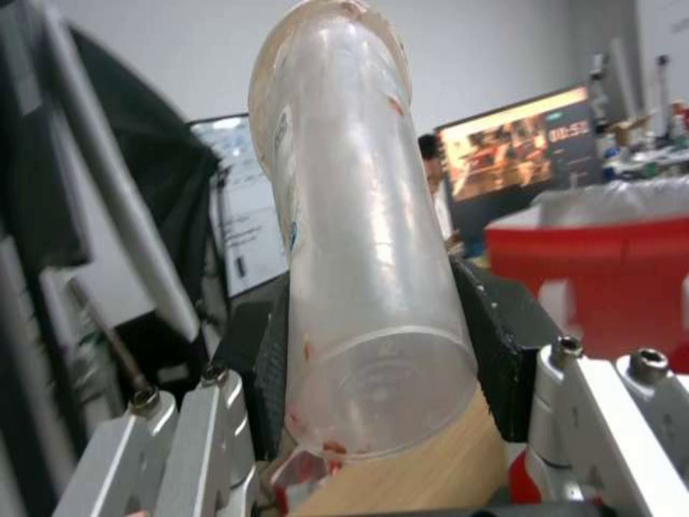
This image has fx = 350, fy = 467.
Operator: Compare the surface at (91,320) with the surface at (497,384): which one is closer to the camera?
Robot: the surface at (497,384)
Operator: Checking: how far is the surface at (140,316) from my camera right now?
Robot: 7.6 ft
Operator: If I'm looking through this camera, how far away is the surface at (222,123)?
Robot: 7.8 ft
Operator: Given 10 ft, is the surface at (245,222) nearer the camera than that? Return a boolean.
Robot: true
